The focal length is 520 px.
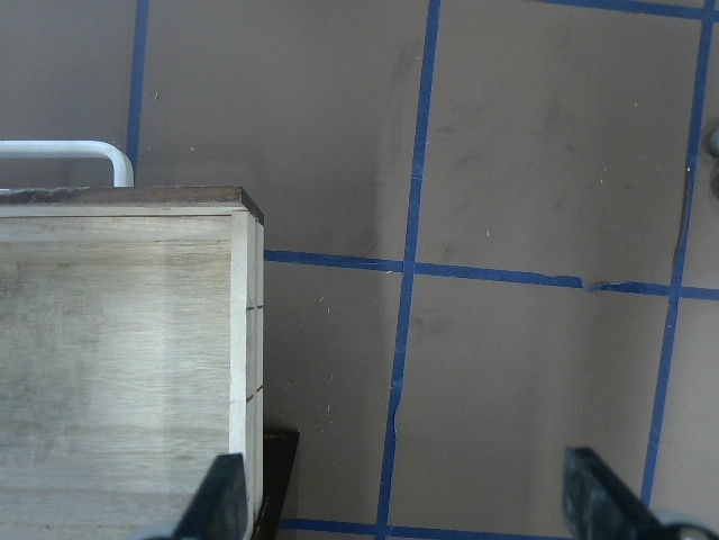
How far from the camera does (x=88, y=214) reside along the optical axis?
306mm

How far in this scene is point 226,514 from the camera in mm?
125

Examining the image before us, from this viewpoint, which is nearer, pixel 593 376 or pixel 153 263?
pixel 153 263

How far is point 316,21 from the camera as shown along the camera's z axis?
0.437m

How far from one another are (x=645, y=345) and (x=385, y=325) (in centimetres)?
23.4

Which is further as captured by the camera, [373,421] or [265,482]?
[373,421]

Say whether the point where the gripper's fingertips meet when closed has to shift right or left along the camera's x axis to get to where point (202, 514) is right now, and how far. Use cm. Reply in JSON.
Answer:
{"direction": "left", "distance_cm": 4.7}

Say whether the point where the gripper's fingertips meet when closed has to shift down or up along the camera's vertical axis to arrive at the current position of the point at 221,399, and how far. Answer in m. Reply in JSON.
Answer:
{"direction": "down", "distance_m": 0.026}

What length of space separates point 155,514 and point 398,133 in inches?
13.31

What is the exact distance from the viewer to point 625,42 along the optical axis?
0.444 metres

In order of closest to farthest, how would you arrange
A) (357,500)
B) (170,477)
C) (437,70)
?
(170,477) → (437,70) → (357,500)

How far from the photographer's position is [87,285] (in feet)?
1.117

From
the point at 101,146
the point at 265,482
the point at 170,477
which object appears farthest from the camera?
the point at 265,482

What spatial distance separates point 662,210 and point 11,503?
1.779ft

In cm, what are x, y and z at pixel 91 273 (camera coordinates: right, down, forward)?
(-17.6, 0.1, 34.1)

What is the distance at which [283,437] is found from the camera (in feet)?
1.493

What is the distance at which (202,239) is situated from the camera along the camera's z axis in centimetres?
33.1

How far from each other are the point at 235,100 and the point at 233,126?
2.2 centimetres

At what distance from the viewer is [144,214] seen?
0.307 m

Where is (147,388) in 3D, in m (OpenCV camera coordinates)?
(-0.138, 0.076, 0.338)

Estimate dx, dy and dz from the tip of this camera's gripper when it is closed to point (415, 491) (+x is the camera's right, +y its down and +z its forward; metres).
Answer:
(0.037, 0.140, 0.311)

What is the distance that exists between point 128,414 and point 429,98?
0.335m

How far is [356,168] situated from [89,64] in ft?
0.786

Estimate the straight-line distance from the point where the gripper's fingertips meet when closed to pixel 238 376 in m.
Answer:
0.157

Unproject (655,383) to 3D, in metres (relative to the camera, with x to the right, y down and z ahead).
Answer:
(0.266, 0.100, 0.470)

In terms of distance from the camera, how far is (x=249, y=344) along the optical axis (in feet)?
1.012

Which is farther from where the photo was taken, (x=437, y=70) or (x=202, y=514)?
(x=437, y=70)
